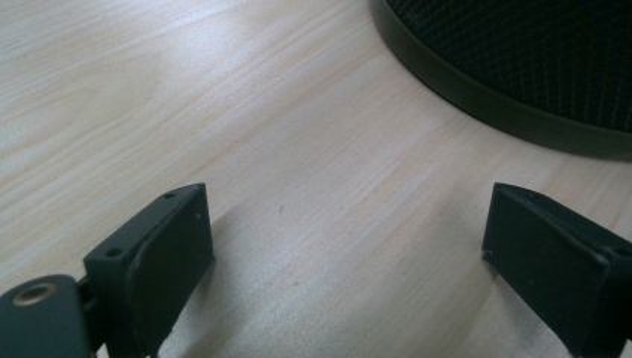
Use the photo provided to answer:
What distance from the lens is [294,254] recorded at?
112 mm

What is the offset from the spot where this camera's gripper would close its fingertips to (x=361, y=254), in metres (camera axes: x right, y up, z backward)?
(0.006, -0.019, 0.001)

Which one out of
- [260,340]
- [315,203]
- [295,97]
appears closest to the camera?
[260,340]

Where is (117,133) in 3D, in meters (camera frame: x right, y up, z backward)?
(-0.081, 0.019, -0.131)

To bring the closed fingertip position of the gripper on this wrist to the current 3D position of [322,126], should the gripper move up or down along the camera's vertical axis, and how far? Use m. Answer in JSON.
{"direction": "up", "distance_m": 0.030}

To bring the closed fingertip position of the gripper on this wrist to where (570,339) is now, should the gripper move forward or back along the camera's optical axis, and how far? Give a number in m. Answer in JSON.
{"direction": "back", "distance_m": 0.046}

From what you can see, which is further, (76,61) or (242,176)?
(76,61)

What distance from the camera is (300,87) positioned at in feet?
0.473

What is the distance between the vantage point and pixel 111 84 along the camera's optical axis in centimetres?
14.2

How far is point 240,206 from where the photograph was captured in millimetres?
119

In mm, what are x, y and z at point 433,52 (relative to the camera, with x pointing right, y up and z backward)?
(50, 54, -138)

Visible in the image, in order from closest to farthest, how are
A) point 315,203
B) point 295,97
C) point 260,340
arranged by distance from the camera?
point 260,340
point 315,203
point 295,97

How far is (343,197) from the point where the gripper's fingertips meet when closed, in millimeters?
8

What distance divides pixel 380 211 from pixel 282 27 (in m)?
0.104

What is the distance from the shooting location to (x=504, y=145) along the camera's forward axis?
0.441ft

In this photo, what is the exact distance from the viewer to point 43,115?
13.4 cm

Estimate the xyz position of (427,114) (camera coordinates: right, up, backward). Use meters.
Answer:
(0.048, 0.028, -0.140)

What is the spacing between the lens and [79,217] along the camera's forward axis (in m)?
0.115

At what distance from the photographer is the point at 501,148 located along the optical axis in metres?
0.134

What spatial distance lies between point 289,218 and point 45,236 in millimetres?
85

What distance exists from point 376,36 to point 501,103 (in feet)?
0.218

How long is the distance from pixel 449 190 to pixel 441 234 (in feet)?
0.062

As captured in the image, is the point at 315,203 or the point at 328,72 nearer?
the point at 315,203

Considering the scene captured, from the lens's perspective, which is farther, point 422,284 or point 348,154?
point 348,154

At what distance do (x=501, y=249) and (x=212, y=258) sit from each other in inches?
3.46

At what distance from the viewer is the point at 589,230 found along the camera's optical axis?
68 mm

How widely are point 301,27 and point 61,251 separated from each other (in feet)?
0.452
